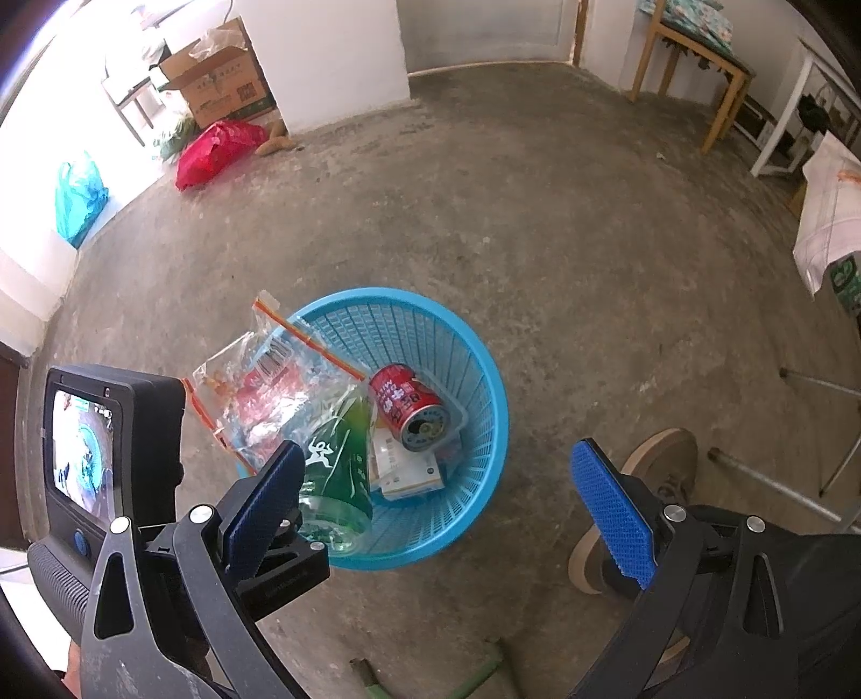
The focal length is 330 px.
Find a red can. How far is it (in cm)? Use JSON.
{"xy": [414, 411], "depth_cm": 27.4}
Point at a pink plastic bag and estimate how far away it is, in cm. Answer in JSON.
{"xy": [225, 142], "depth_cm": 63.4}
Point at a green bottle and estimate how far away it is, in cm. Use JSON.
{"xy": [336, 508], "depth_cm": 18.0}
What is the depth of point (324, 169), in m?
0.672
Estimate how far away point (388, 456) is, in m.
0.312
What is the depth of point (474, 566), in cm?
35.9
